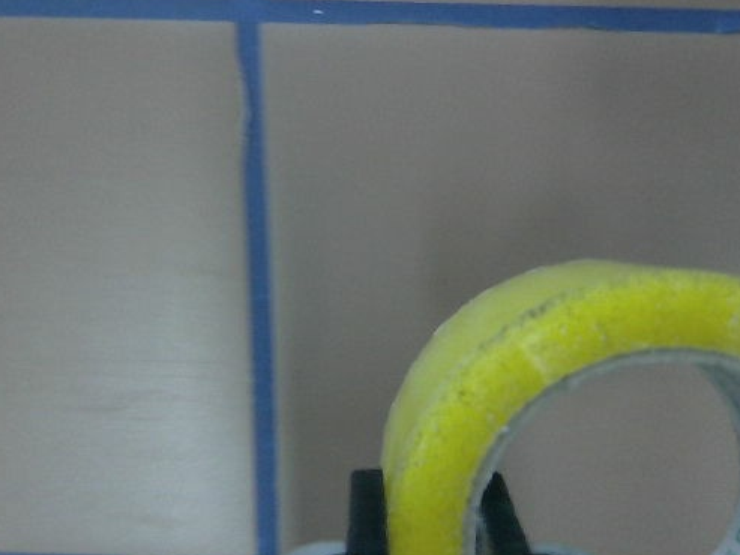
<question>Estimate the camera's range to the surface at column 442, row 263. I need it in cm. Round it.</question>
<answer>30</answer>
<question>closest to cam between the surface at column 682, row 333 and the surface at column 45, row 239?</question>
<answer>surface at column 682, row 333</answer>
<question>what depth is the surface at column 87, row 222 at
I need it in cm. Round it.</question>
<answer>30</answer>
